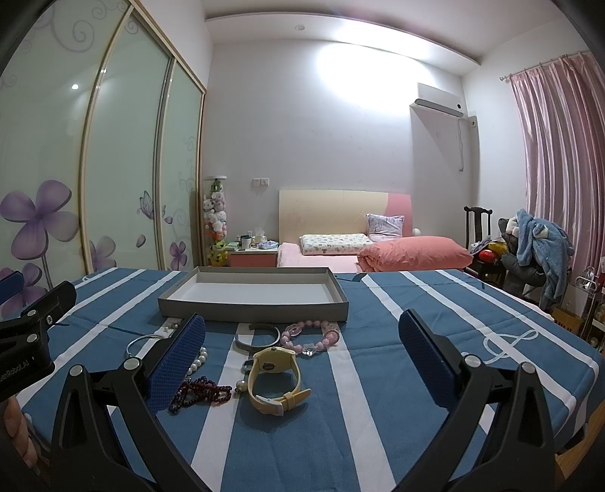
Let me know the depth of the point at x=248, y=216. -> Around 242cm
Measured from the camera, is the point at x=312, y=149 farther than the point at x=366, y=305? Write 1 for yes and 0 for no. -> 1
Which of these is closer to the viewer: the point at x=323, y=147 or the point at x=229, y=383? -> The point at x=229, y=383
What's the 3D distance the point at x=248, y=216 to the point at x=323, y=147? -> Around 109cm
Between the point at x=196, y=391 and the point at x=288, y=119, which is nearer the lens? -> The point at x=196, y=391
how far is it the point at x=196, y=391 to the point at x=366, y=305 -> Around 33cm
